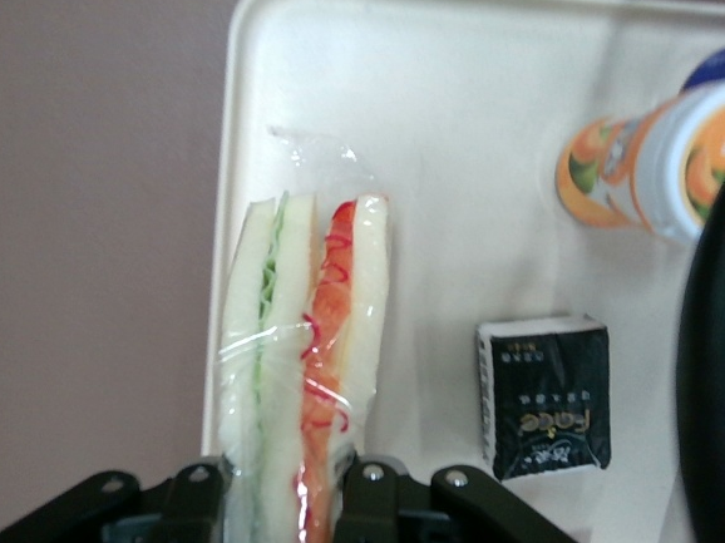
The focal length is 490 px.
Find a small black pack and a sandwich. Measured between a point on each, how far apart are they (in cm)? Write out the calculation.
Small black pack: at (546, 394), depth ≈ 21.1 cm
Sandwich: at (305, 379), depth ≈ 13.2 cm
Offset in the image plane ≈ 10.5 cm
Depth offset = 21.1 - 13.2 = 7.9 cm
Distance = √(offset in the image plane² + depth offset²) = √(10.5² + 7.9²) = 13.1 cm
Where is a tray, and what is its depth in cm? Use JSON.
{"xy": [300, 39], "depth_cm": 21.7}
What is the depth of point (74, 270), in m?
0.24
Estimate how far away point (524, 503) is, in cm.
9.6
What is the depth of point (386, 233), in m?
0.17
